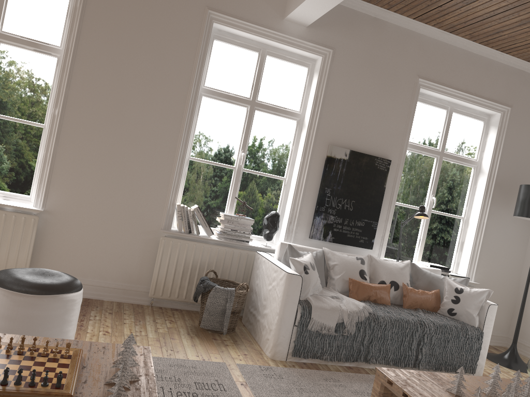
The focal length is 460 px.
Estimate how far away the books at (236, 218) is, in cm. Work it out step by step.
Endpoints: (217, 217), (254, 220)
True size: about 33.5 cm
Apparent size = sqrt((254 - 217)^2 + (220 - 217)^2) = 37 px
Depth = focal length * true size / apparent size = 460 * 33.5 / 37 = 416.5 cm
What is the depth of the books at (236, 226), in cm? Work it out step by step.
Endpoints: (219, 225), (252, 228)
True size: about 30.5 cm
Apparent size = sqrt((252 - 219)^2 + (228 - 225)^2) = 33 px
Depth = focal length * true size / apparent size = 460 * 30.5 / 33 = 425.2 cm
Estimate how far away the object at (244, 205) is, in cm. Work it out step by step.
Endpoints: (237, 197), (250, 210)
True size: about 17.0 cm
Apparent size = sqrt((250 - 237)^2 + (210 - 197)^2) = 18 px
Depth = focal length * true size / apparent size = 460 * 17.0 / 18 = 434.4 cm
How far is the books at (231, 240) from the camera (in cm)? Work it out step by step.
Endpoints: (217, 237), (249, 242)
True size: about 29.4 cm
Apparent size = sqrt((249 - 217)^2 + (242 - 237)^2) = 32 px
Depth = focal length * true size / apparent size = 460 * 29.4 / 32 = 422.6 cm
